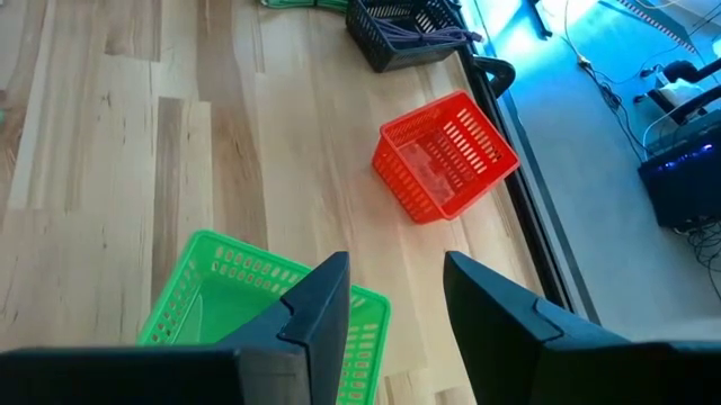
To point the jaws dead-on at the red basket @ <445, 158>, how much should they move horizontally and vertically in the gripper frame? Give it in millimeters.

Right 88mm; down 52mm.

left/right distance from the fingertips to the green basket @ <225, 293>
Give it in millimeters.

Left 120mm.

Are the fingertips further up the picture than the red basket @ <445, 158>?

No.

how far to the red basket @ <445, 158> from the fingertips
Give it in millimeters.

369mm.

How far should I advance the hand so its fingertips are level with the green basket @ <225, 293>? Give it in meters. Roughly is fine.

0.14m.

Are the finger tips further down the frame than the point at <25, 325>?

No.

